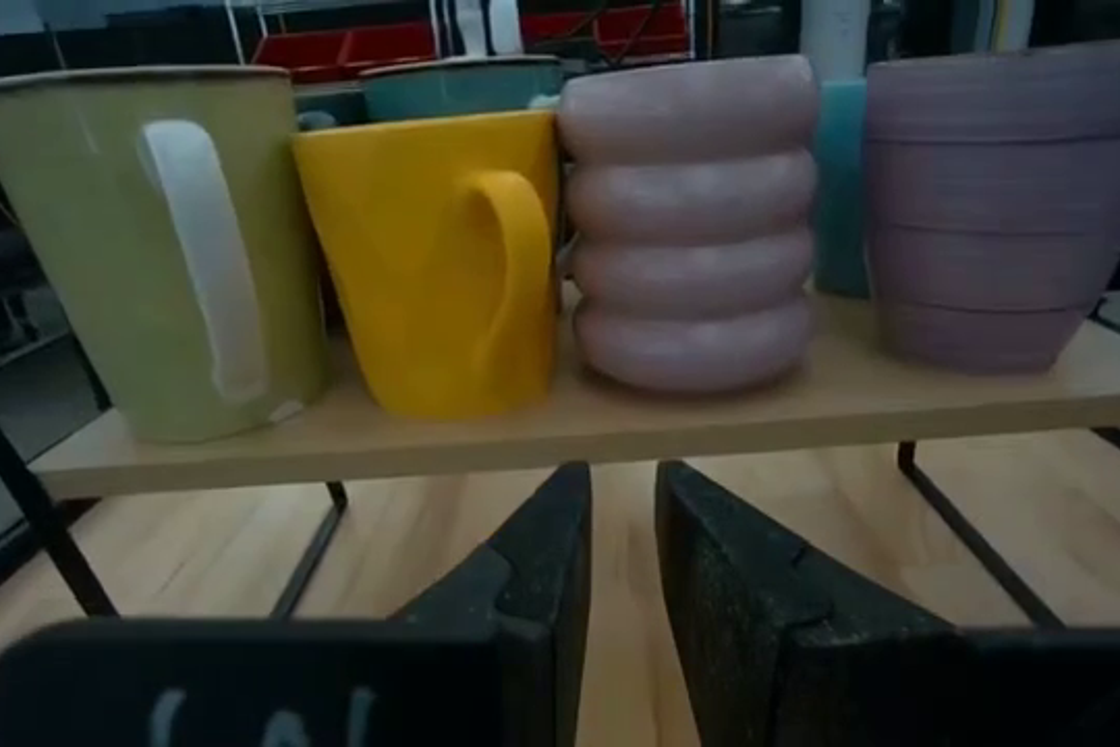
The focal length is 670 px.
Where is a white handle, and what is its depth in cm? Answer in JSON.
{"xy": [212, 254], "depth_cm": 19.9}
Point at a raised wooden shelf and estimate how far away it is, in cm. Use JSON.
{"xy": [984, 384], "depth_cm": 23.0}
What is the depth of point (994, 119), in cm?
19.3
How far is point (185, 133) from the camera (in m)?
0.191
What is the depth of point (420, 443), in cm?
22.7
